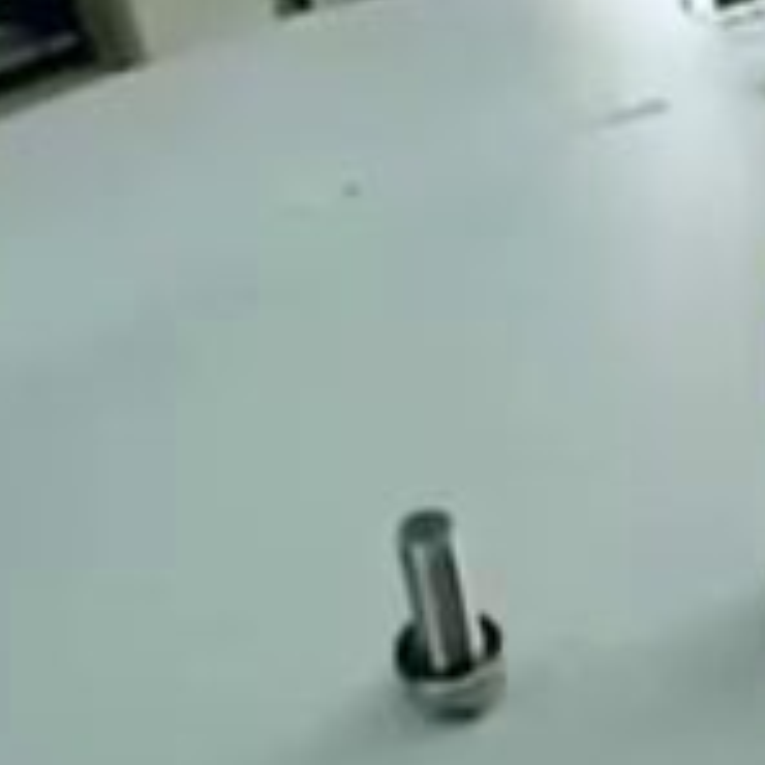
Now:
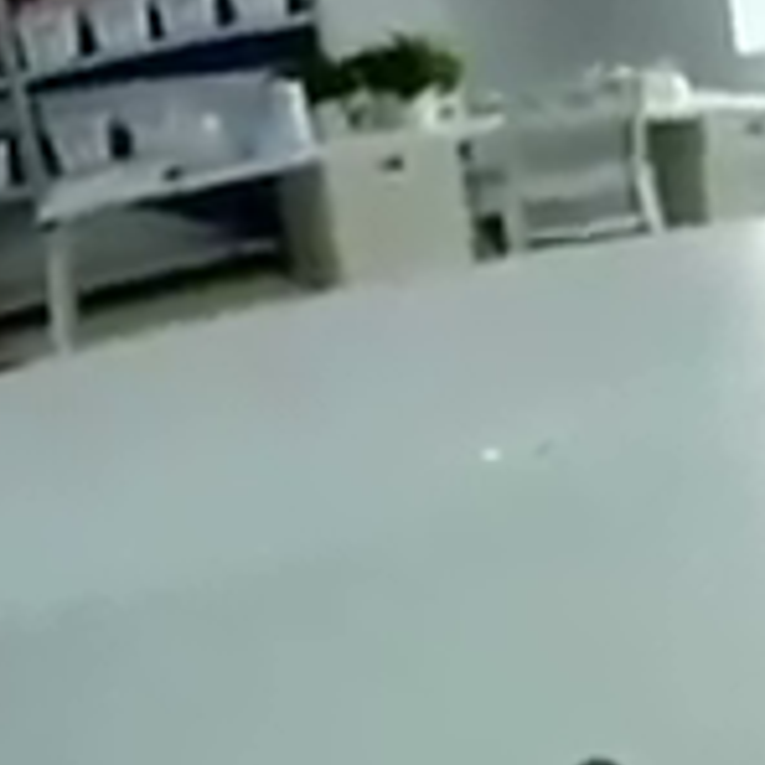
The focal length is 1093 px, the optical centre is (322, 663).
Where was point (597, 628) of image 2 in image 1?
[420, 373]
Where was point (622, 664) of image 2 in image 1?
[450, 407]
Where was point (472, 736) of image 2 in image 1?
[300, 503]
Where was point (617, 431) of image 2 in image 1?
[428, 171]
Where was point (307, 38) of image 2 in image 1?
out of view
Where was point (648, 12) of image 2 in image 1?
out of view
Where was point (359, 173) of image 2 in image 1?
out of view
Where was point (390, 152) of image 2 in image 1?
out of view
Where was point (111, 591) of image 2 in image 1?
out of view
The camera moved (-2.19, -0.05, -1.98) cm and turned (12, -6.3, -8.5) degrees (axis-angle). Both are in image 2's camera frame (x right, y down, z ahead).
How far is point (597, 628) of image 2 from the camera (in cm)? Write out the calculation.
Match in image 1: (420, 373)
Lens distortion: too large to triangulate
Estimated depth ≈ 52.3 cm
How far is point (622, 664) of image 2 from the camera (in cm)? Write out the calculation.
Match in image 1: (450, 407)
Lens distortion: too large to triangulate
Estimated depth ≈ 49.3 cm
